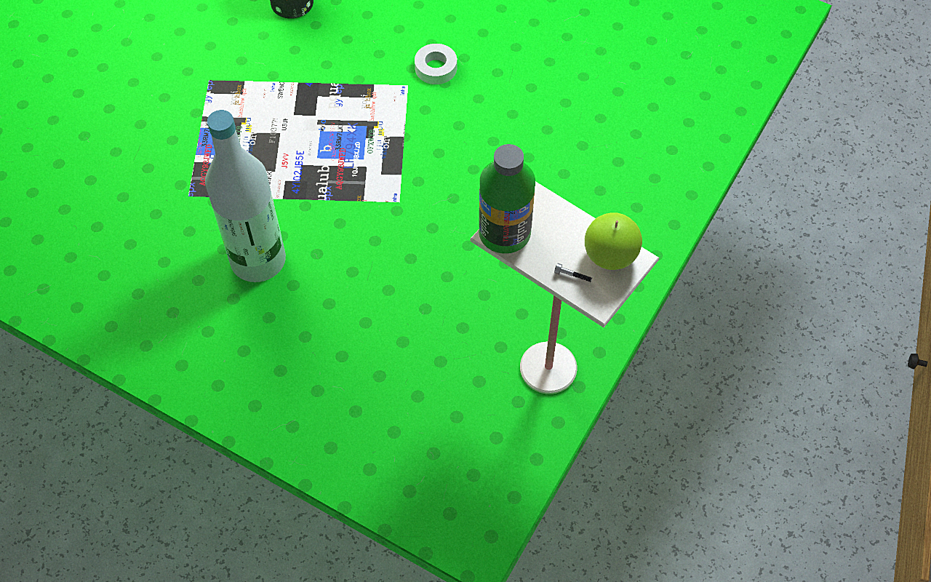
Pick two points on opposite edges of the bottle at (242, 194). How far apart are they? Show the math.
Real size ≈ 7.3 cm
Endpoints: (211, 202), (270, 188)
Size in the image = √((270 − 211)² + (202 − 188)²) = 61 px
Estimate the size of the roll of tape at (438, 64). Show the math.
Real size ≈ 6.1 cm
Endpoints: (414, 64), (456, 64)
Size in the image = 456 − 414 = 42 px
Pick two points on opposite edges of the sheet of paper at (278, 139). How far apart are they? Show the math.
Real size ≈ 29.6 cm
Endpoints: (199, 138), (403, 143)
Size in the image = √((403 − 199)² + (143 − 138)²) = 204 px
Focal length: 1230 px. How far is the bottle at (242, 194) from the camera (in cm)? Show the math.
Distance = focal length × real size / size in the image = 1230 × 7.3 / 61 = 147.2 cm
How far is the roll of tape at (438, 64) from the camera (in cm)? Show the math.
Distance = focal length × real size / size in the image = 1230 × 6.1 / 42 = 178.6 cm
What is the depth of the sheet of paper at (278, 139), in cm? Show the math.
Distance = focal length × real size / size in the image = 1230 × 29.6 / 204 = 178.5 cm
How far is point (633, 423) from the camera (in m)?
2.506
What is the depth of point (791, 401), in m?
2.531
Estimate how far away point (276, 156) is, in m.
1.766
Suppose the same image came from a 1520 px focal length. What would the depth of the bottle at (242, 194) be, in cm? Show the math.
Distance = focal length × real size / size in the image = 1520 × 7.3 / 61 = 181.9 cm
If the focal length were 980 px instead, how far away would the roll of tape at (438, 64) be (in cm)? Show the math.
Distance = focal length × real size / size in the image = 980 × 6.1 / 42 = 142.3 cm
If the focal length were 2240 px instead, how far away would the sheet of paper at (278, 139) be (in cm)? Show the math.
Distance = focal length × real size / size in the image = 2240 × 29.6 / 204 = 325.0 cm
